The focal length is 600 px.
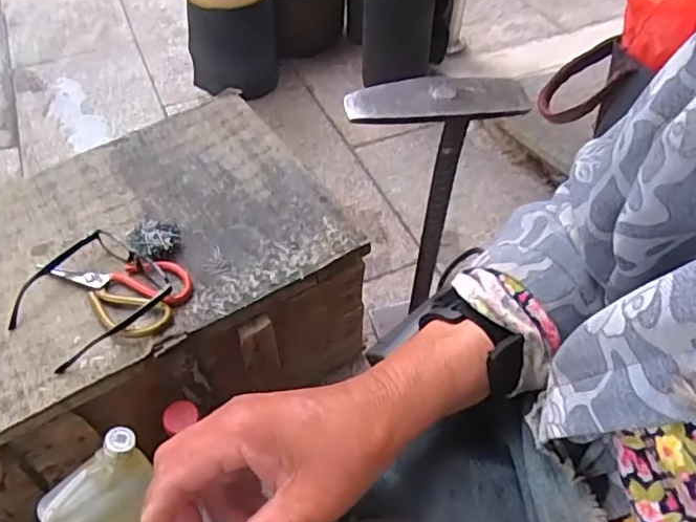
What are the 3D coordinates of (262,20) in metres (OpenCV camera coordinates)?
(-0.153, -0.425, 1.056)

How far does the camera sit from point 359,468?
0.879 feet

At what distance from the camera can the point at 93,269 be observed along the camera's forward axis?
63.4 centimetres

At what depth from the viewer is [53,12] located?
1304mm

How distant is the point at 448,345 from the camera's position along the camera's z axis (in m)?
0.306

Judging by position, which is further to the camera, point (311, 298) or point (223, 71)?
point (223, 71)

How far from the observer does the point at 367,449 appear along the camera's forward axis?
271 millimetres

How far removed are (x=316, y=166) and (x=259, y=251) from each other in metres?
0.425

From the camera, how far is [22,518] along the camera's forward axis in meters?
0.626

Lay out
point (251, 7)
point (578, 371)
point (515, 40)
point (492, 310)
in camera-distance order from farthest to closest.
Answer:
point (515, 40) > point (251, 7) > point (492, 310) > point (578, 371)

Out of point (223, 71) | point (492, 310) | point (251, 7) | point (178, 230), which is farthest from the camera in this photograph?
point (223, 71)

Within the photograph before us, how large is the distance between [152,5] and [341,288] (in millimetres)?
954

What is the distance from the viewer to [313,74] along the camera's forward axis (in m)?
1.192

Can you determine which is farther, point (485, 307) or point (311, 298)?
point (311, 298)

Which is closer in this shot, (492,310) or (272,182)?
(492,310)

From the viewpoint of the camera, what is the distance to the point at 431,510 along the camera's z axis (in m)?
0.307

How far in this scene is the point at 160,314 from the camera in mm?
596

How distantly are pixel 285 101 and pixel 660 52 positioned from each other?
0.611 metres

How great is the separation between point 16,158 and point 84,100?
0.174m

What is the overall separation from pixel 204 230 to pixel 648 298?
540 mm

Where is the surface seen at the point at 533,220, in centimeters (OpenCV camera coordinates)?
(10.0, -2.2, 34.0)

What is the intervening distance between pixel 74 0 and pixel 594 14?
44.49 inches

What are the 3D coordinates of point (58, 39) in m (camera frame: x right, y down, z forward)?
(-0.633, -0.484, 1.255)
